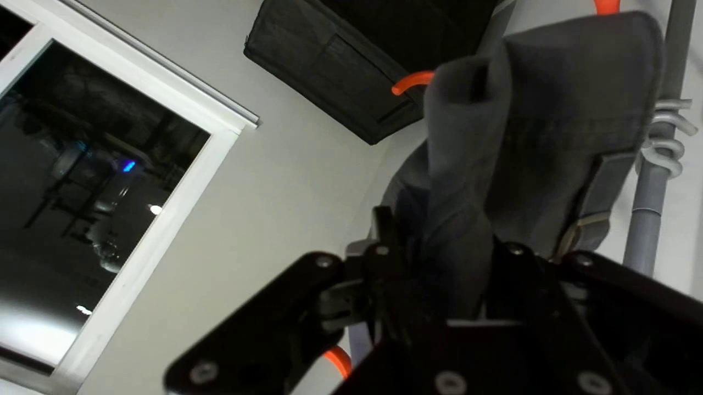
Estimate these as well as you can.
<question>nearer the camera? the cap near (461,165) or point (157,263)</question>
<answer>cap near (461,165)</answer>
<question>nearer the camera? point (263,168) or point (129,206)</question>
<answer>point (263,168)</answer>
<question>nearer the camera? point (661,236) or point (608,265)</question>
<answer>point (608,265)</answer>
<question>Find the depth of point (355,118). (in metres) Digits only.</question>
<answer>1.5</answer>
<question>does point (336,139) sit further than 2.5 m away from the lens
Return a boolean.</question>
<answer>False</answer>
